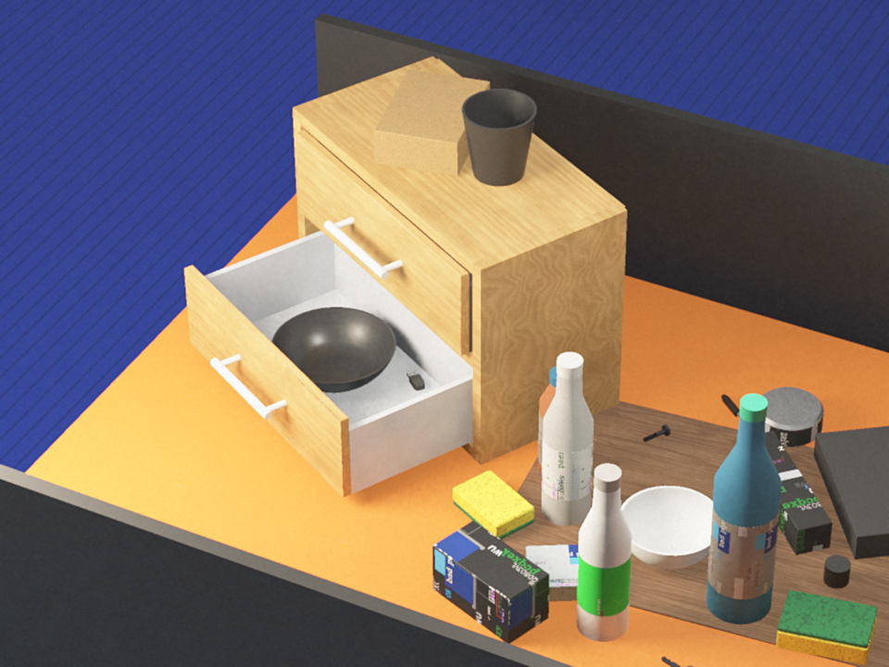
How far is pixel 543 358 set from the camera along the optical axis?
138.62 inches

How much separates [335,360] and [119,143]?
2.242 metres

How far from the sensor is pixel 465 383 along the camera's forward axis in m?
3.505

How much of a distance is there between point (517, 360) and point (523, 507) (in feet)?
0.592

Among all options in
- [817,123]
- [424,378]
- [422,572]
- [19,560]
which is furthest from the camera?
[817,123]

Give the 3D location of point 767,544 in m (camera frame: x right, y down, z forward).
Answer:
(0.367, 0.240, 3.262)

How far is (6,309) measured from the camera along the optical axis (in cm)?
538.5

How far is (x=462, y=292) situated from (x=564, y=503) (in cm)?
28.3

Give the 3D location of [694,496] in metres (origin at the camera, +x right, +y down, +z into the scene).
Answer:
(0.299, 0.195, 3.440)

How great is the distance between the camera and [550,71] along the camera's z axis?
6.028 m

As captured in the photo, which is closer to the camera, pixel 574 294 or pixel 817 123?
pixel 574 294

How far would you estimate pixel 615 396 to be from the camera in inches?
143.25

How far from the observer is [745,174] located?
147.81 inches

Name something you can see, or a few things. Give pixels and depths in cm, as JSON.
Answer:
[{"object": "plug", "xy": [416, 381], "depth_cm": 364.2}, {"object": "can", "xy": [794, 415], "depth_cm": 357.5}]

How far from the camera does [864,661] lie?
10.725 ft

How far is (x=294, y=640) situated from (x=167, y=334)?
82.1 cm

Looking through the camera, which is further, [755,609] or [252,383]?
[252,383]

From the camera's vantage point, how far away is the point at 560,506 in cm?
344.9
